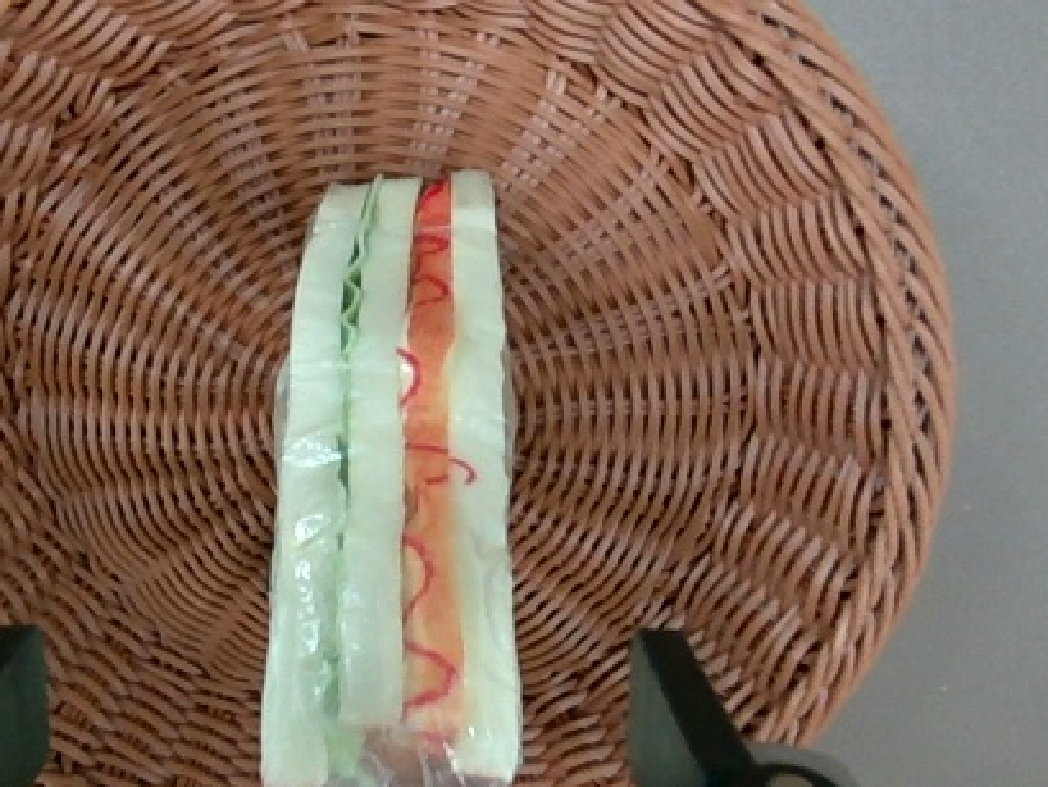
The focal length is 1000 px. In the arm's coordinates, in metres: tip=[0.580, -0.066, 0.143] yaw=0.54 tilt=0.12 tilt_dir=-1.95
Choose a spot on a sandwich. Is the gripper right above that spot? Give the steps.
Sandwich: at (390, 516)
Spot straight below the gripper: (372, 552)
Gap right in the picture ≈ 0.003 m
Gap up in the picture ≈ 0.004 m
Picture right, in the arm's axes = (cos(yaw), sin(yaw)) = (cos(0.54), sin(0.54)) = (0.858, 0.514)
Picture up, in the arm's axes = (-sin(yaw), cos(yaw)) = (-0.514, 0.858)
Move = gap right × picture right + gap up × picture up = 0.003 × (0.858, 0.514) + 0.004 × (-0.514, 0.858) = (0.001, 0.005) m
Goal = tip + move = (0.580, -0.066) + (0.001, 0.005) = (0.581, -0.061) m
Distance to move = √(0.001² + 0.005²) = 0.005 m
Lined up (within 0.02 m)? 0.005 < 0.02, so yes
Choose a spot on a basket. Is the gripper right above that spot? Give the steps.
Basket: at (3, 365)
Spot straight below the gripper: (372, 552)
Gap right in the picture ≈ -0.125 m
Gap up in the picture ≈ 0.010 m
Picture right, in the arm's axes = (cos(yaw), sin(yaw)) = (cos(0.54), sin(0.54)) = (0.858, 0.514)
Picture up, in the arm's axes = (-sin(yaw), cos(yaw)) = (-0.514, 0.858)
Move = gap right × picture right + gap up × picture up = -0.125 × (0.858, 0.514) + 0.010 × (-0.514, 0.858) = (-0.112, -0.056) m
Goal = tip + move = (0.580, -0.066) + (-0.112, -0.056) = (0.468, -0.122) m
Distance to move = √((-0.112)² + (-0.056)²) = 0.125 m
Lined up (within 0.02 m)? 0.125 ≥ 0.02, so no
